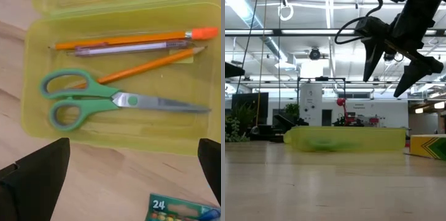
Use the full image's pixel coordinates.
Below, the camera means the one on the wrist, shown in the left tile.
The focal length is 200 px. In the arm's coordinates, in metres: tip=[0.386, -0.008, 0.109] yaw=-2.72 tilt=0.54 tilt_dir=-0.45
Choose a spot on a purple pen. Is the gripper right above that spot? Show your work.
Purple pen: pixel (131, 49)
Where the gripper would land: (166, 133)
Gap right in the image ≈ -0.036 m
Gap up in the image ≈ 0.095 m
Image right, in the arm's axes = (cos(yaw), sin(yaw)) = (cos(-2.72), sin(-2.72)) = (-0.912, -0.409)
Image up, in the arm's axes = (-sin(yaw), cos(yaw)) = (0.409, -0.912)
Move = gap right × image right + gap up × image up = -0.036 × (-0.912, -0.409) + 0.095 × (0.409, -0.912) = (0.072, -0.072) m
Target = tip + move = (0.386, -0.008) + (0.072, -0.072) = (0.458, -0.080) m
Length of the move = √(0.072² + (-0.072)²) = 0.102 m
Lined up (within 0.02 m)? 0.102 ≥ 0.02, so no
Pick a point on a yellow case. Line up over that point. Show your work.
Yellow case: pixel (125, 80)
Where the gripper would land: (166, 133)
Gap right in the image ≈ -0.047 m
Gap up in the image ≈ 0.062 m
Image right, in the arm's axes = (cos(yaw), sin(yaw)) = (cos(-2.72), sin(-2.72)) = (-0.912, -0.409)
Image up, in the arm's axes = (-sin(yaw), cos(yaw)) = (0.409, -0.912)
Move = gap right × image right + gap up × image up = -0.047 × (-0.912, -0.409) + 0.062 × (0.409, -0.912) = (0.068, -0.037) m
Target = tip + move = (0.386, -0.008) + (0.068, -0.037) = (0.454, -0.045) m
Length of the move = √(0.068² + (-0.037)²) = 0.077 m
Already lined up (within 0.02 m)? 0.077 ≥ 0.02, so no
